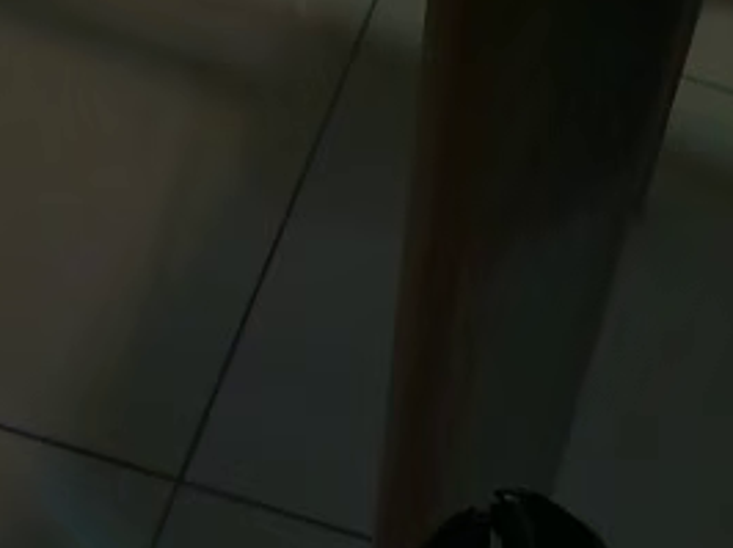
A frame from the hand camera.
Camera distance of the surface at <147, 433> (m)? I'd say 0.84 meters.
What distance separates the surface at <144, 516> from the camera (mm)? I'd estimate 804 millimeters.
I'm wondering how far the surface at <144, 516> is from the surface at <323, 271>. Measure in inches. It's about 10 inches.
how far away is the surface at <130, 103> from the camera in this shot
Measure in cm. 100 centimeters from the camera.
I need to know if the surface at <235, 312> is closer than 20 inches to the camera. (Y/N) N.
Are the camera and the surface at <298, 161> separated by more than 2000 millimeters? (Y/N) N.
